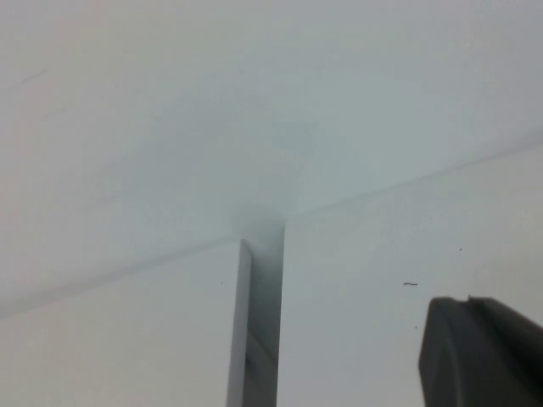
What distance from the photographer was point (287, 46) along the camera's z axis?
1.704 feet

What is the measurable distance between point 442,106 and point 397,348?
265 millimetres

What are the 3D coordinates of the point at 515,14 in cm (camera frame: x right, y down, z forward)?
(23.7, -18.8, 49.4)

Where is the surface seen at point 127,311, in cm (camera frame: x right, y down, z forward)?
(-18.7, 13.5, 68.4)

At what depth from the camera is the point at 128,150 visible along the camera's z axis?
1.982ft

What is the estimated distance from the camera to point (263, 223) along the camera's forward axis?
66.8 cm

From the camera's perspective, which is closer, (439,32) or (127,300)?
(439,32)

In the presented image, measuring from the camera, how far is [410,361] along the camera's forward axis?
447 millimetres

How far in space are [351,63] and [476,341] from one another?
1.559ft

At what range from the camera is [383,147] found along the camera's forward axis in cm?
59.0

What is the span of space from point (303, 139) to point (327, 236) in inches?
4.79

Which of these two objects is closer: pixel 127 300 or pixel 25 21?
pixel 25 21

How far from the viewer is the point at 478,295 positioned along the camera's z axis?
0.46 meters

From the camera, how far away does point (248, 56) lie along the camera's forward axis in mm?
527

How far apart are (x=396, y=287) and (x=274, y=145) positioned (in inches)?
8.26

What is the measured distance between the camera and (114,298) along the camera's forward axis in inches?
28.46

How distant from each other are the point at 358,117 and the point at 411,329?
0.771 feet

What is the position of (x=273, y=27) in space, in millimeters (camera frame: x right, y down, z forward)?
(5, -181, 508)

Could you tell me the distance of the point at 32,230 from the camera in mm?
692

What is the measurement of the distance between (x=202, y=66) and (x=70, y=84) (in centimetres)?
14.4
